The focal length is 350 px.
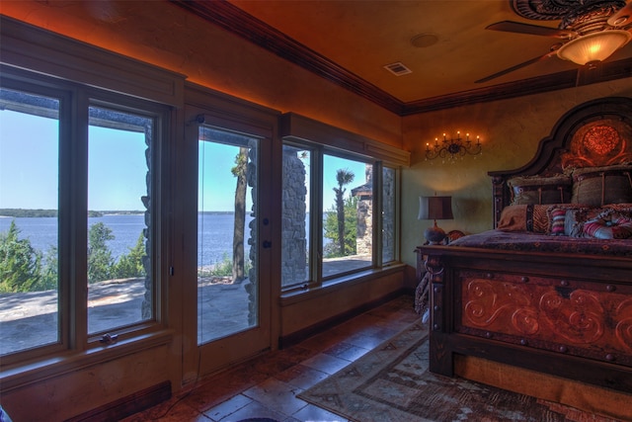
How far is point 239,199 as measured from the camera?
9.25 ft

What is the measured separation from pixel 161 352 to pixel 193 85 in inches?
69.0

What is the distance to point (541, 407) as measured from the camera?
2102 millimetres

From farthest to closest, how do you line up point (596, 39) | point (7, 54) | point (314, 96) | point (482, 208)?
1. point (482, 208)
2. point (314, 96)
3. point (596, 39)
4. point (7, 54)

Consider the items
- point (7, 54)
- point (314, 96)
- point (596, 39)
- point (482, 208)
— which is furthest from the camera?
point (482, 208)

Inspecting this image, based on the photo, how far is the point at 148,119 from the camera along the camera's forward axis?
2.26 metres

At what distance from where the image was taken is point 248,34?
2.75 metres

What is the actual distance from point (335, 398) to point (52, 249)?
187 cm

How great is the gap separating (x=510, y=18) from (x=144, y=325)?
3485 millimetres

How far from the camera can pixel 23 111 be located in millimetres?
1781

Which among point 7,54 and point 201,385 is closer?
point 7,54

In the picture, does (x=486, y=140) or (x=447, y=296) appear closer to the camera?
(x=447, y=296)

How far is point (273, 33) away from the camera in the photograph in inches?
113

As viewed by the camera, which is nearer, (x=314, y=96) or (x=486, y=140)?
(x=314, y=96)

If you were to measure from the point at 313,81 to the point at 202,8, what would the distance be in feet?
4.26

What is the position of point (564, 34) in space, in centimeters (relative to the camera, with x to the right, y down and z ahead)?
(171, -122, 240)

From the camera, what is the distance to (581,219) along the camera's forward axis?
118 inches

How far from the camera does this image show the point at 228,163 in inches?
108

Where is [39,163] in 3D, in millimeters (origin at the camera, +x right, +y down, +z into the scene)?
(-1462, -250, 1835)

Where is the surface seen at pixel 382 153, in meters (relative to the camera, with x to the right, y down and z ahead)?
(0.84, -0.72, 4.38)

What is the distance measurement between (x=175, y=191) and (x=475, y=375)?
241 centimetres

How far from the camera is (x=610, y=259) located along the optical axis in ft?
6.31

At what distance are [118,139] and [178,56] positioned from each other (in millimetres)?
681
